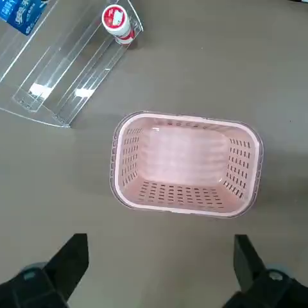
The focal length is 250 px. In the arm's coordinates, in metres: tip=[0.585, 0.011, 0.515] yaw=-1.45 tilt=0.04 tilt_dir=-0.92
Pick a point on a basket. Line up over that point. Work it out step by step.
Basket: at (187, 119)
Where the gripper would land: (168, 156)
Error right in the picture ≈ 0.040 m
Error up in the picture ≈ 0.090 m
Picture right, in the arm's axes = (cos(yaw), sin(yaw)) = (cos(-1.45), sin(-1.45)) = (0.121, -0.993)
Picture up, in the arm's axes = (-sin(yaw), cos(yaw)) = (0.993, 0.121)
Move = error right · picture right + error up · picture up = 0.040 · (0.121, -0.993) + 0.090 · (0.993, 0.121) = (0.094, -0.029) m
Target = tip + move = (0.585, 0.011) + (0.094, -0.029) = (0.679, -0.018) m
Distance to move = √(0.094² + (-0.029)²) = 0.098 m
Already lined up (within 0.02 m)? 0.098 ≥ 0.02, so no
